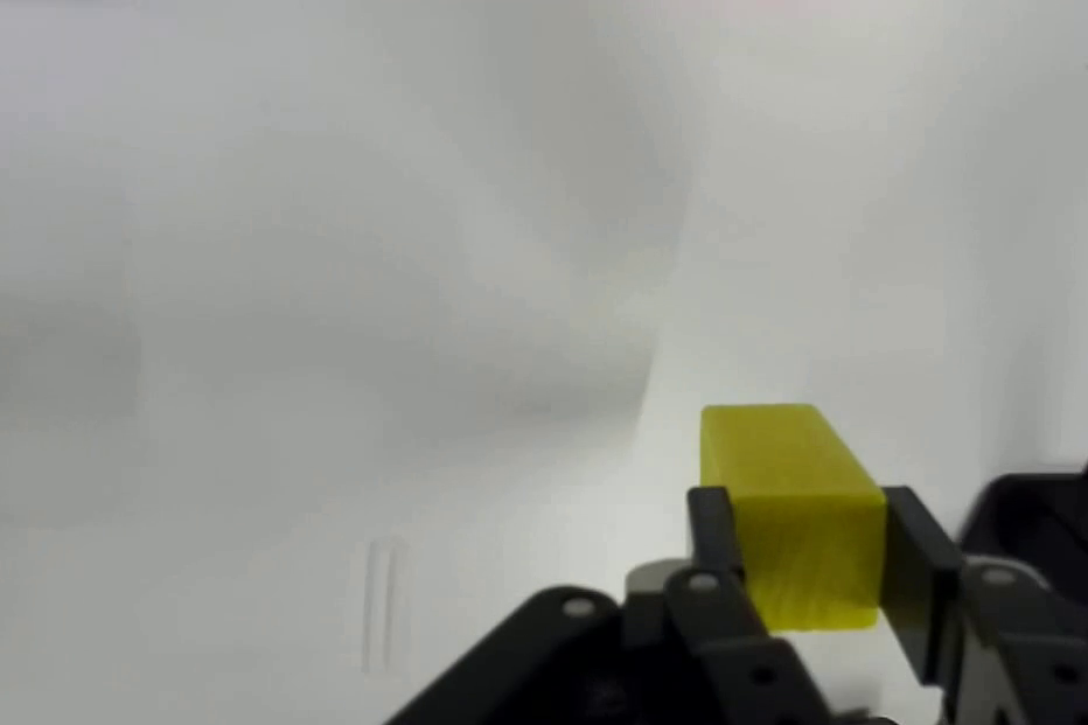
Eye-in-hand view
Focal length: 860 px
Query: How wide is the yellow block at (776, 457), so I know how far to open the claw?
Result: Around 2.7 centimeters.
Query: Depth estimate for the yellow block at (776, 457), please.
Result: Around 17.0 centimeters.
